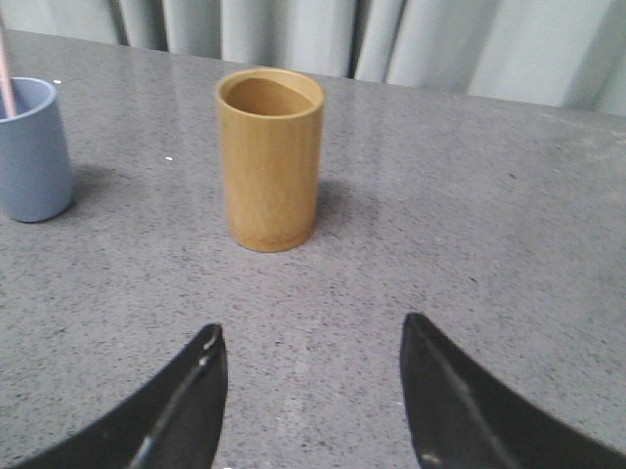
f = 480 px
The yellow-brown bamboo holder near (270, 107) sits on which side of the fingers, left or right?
Easy: left.
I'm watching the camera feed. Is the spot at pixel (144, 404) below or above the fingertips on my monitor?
The spot at pixel (144, 404) appears below the fingertips in the image.
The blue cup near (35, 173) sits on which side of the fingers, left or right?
Easy: left.
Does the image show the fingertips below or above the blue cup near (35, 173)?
The fingertips appear below the blue cup near (35, 173) in the image.
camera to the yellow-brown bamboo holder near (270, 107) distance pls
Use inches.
15.6 inches or so.
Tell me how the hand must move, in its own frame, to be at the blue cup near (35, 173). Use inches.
The gripper should go 8.7 inches left, 1.1 inches down and 10.8 inches forward.
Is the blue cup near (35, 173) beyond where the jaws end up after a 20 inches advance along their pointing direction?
no
